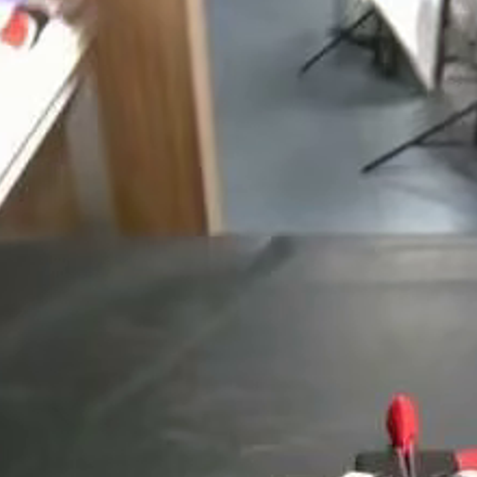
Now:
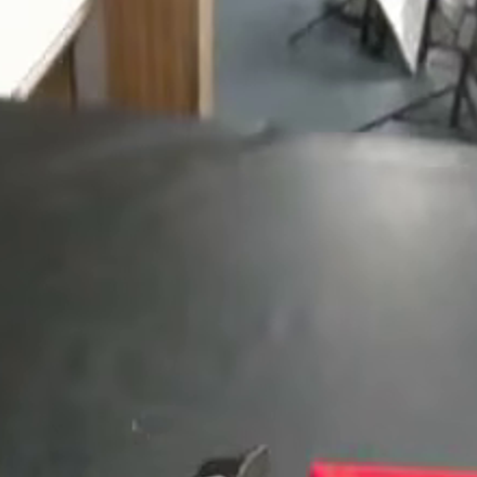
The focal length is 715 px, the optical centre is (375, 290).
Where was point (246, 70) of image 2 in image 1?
[260, 106]
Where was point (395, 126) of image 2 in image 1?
[417, 153]
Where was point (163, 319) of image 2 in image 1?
out of view
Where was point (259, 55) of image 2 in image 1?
[272, 89]
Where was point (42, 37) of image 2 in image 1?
[11, 139]
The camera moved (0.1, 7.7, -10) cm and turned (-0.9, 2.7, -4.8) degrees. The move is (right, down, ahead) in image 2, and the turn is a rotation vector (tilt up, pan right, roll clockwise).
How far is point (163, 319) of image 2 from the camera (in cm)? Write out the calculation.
Match in image 1: out of view, so can't triangulate
Depth by eye: about 33.3 cm
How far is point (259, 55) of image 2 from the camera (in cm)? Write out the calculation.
Match in image 1: (272, 89)
Lens distortion: small
Without the rotation = (272, 89) rotated by (0.9, -2.7, 4.8) degrees = (255, 66)
Shift in y = 66 - 55 = 11 px
Pixels from centre = 66 - 290 = -224 px
Depth = (focal length * move down - pixels from centre * move ahead) / shift = (715 * 7.7 - (-224) * (-10)) / 11 = (5505.5 - 2240) / 11 = 3265.5 / 11 = 296.9 cm
